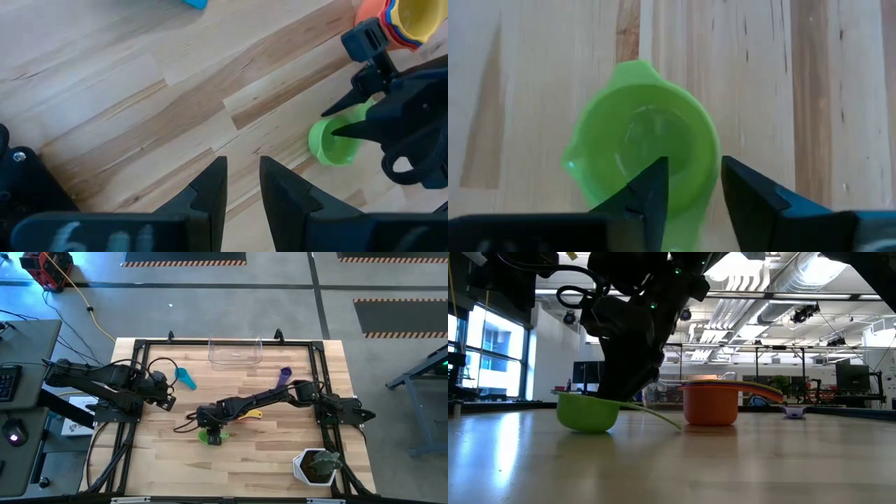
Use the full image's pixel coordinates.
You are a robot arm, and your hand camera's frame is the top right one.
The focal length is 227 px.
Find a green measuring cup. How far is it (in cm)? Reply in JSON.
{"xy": [644, 133], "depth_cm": 12.3}
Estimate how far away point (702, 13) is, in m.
0.14
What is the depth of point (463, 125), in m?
0.16
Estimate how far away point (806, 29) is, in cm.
12.4
